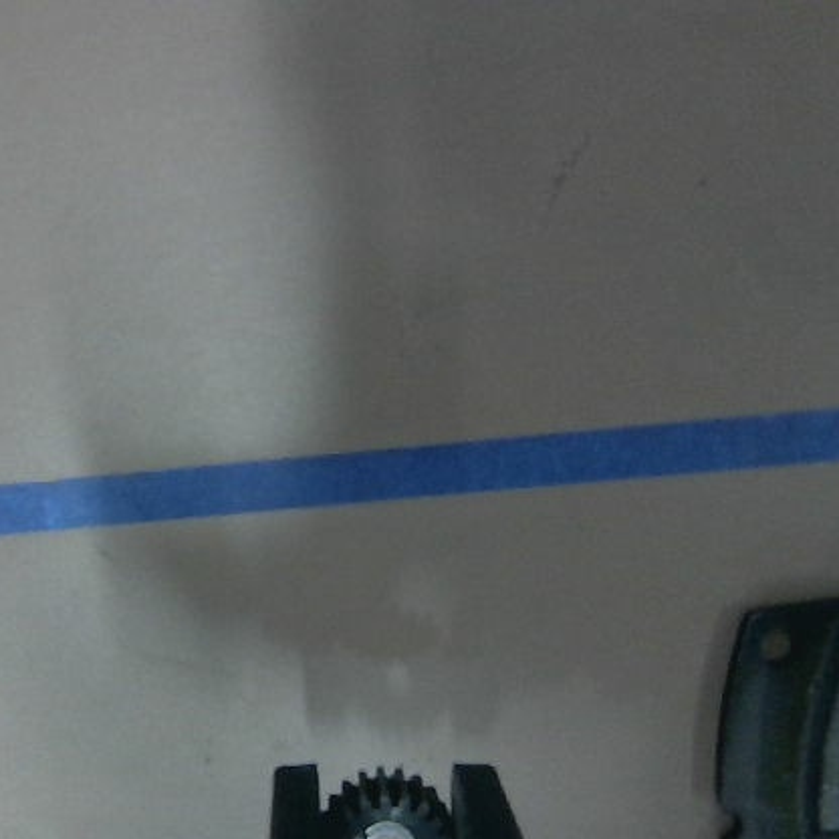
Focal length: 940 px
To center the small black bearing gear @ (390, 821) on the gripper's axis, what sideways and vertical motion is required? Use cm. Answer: Right by 0.1 centimeters and up by 0.2 centimeters.
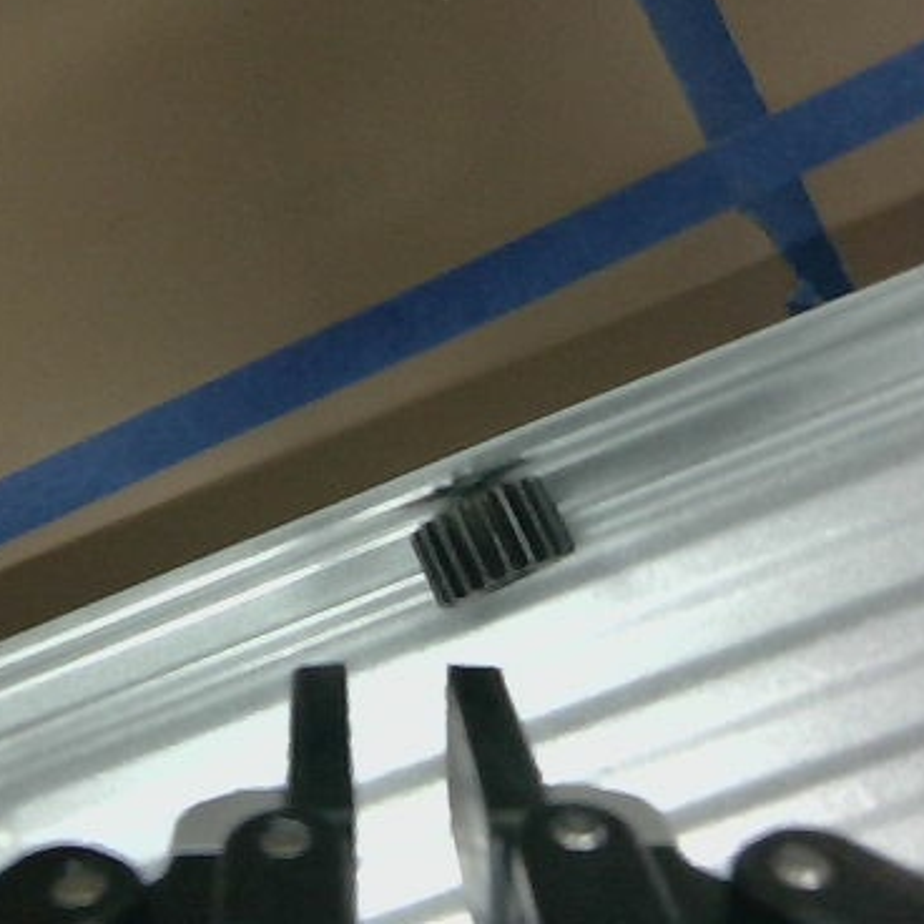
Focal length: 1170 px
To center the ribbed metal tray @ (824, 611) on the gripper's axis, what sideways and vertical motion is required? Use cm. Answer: Right by 6.6 centimeters and up by 1.2 centimeters.
